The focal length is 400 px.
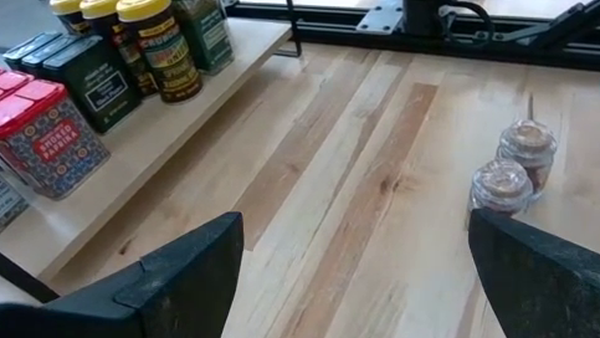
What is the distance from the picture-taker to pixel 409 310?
0.918 feet

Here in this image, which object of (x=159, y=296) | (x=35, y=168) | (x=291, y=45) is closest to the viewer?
(x=159, y=296)

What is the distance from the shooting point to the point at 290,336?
0.284 m

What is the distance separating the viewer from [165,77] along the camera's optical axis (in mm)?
415

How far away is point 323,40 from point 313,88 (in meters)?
0.107

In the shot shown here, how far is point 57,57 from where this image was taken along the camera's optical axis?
1.240 feet

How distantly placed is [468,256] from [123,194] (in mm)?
292

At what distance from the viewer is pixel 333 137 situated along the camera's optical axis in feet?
1.383

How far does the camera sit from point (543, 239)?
8.2cm

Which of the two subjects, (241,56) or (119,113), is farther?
(241,56)

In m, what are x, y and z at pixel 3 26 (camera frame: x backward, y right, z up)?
(-3.228, -2.355, 1.131)

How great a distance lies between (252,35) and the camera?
525mm

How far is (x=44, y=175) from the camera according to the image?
1.133 ft

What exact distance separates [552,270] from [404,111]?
1.221 ft

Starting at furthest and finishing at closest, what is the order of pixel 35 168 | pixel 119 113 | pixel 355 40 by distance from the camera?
1. pixel 355 40
2. pixel 119 113
3. pixel 35 168

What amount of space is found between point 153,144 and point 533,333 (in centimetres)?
37.5

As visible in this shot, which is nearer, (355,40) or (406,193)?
(406,193)

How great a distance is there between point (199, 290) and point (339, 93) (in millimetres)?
415

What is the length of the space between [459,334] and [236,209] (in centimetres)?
21.2

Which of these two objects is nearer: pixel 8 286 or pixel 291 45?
pixel 8 286

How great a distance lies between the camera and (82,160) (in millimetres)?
370

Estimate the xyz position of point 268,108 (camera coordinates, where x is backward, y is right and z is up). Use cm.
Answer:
(-48.0, -3.6, 7.2)

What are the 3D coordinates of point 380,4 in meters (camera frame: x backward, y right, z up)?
(-0.560, 0.115, 0.234)
